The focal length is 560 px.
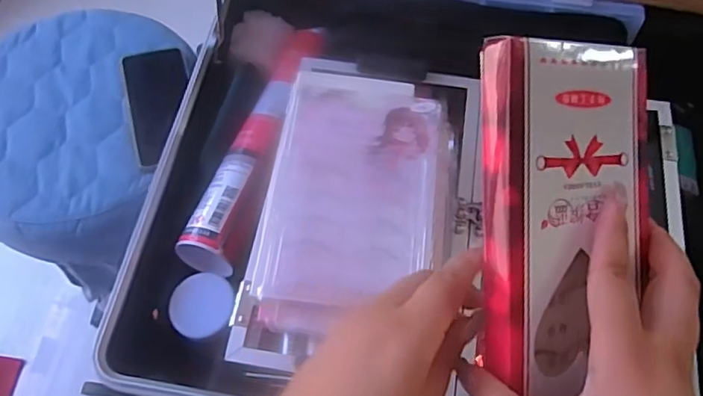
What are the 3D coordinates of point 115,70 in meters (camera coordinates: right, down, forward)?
(-0.298, -0.161, 0.712)

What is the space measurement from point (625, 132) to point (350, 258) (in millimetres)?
167

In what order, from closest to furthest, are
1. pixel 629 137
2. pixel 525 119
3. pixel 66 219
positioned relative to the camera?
pixel 525 119 → pixel 629 137 → pixel 66 219

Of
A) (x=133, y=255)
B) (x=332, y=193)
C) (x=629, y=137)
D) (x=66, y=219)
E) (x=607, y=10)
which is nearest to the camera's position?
(x=629, y=137)

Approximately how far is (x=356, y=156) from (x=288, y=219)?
6.3cm

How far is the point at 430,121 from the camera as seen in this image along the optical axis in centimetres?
39.1

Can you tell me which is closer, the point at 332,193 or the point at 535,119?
the point at 535,119

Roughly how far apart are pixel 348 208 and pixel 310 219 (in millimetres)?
25

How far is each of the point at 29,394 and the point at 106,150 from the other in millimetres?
653

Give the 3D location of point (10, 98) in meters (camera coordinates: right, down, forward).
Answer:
(-0.426, -0.124, 0.705)

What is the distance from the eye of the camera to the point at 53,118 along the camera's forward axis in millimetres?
685

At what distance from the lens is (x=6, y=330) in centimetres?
118.7

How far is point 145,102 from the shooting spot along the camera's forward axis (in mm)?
691

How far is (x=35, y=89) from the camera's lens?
2.319ft

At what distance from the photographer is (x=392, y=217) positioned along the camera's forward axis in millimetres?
358

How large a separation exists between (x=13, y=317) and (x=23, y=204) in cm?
68.7

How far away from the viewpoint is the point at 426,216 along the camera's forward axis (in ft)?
1.180

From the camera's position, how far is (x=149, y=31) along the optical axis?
758mm

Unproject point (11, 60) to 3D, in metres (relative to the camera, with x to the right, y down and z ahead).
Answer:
(-0.446, -0.181, 0.740)

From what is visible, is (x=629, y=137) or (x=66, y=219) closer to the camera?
(x=629, y=137)

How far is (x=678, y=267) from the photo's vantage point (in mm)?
261

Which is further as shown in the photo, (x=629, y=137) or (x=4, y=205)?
(x=4, y=205)

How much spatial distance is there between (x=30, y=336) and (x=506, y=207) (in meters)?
1.223
